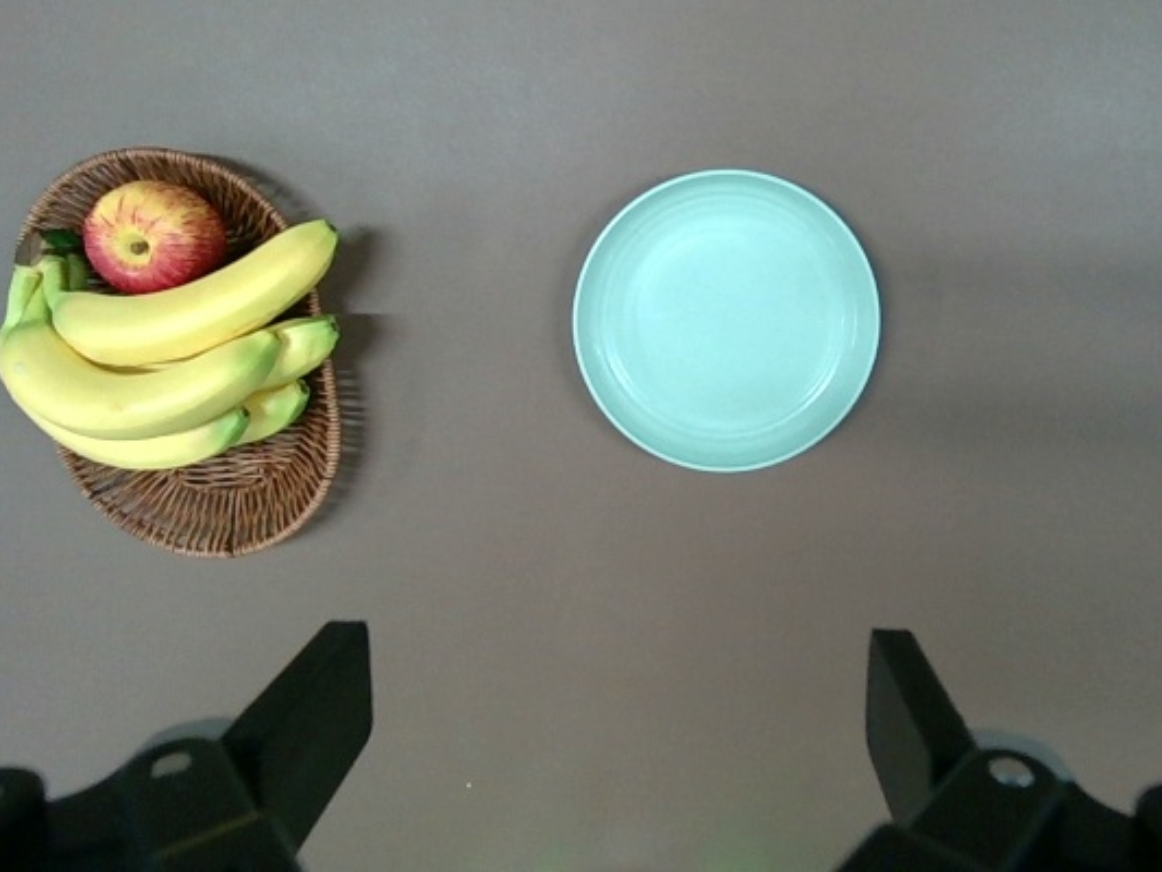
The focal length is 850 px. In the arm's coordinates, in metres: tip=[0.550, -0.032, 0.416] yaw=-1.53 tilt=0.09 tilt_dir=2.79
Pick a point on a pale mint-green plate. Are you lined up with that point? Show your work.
Pale mint-green plate: pixel (727, 319)
Spot straight below the gripper: (681, 343)
Offset right in the picture ≈ 0.031 m
Offset up in the picture ≈ 0.016 m
Picture right, in the arm's axes = (cos(yaw), sin(yaw)) = (cos(-1.53), sin(-1.53)) = (0.041, -0.999)
Picture up, in the arm's axes = (-sin(yaw), cos(yaw)) = (0.999, 0.041)
Move = offset right × picture right + offset up × picture up = 0.031 × (0.041, -0.999) + 0.016 × (0.999, 0.041) = (0.017, -0.030) m
New position = tip + move = (0.550, -0.032) + (0.017, -0.030) = (0.567, -0.062) m
Distance to move = √(0.017² + (-0.030)²) = 0.034 m
Lined up (within 0.02 m)? 0.034 ≥ 0.02, so no
